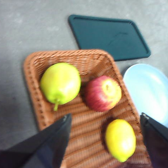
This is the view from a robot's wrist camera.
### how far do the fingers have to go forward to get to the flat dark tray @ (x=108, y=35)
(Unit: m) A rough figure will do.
about 0.42 metres

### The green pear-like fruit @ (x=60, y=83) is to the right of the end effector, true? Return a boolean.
false

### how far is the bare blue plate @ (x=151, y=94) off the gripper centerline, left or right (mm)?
138 millimetres to the right

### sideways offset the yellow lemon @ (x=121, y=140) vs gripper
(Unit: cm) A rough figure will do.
3 centimetres to the right

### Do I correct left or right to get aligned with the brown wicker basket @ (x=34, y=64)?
left

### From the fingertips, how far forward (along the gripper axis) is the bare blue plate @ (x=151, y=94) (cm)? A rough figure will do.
about 34 centimetres

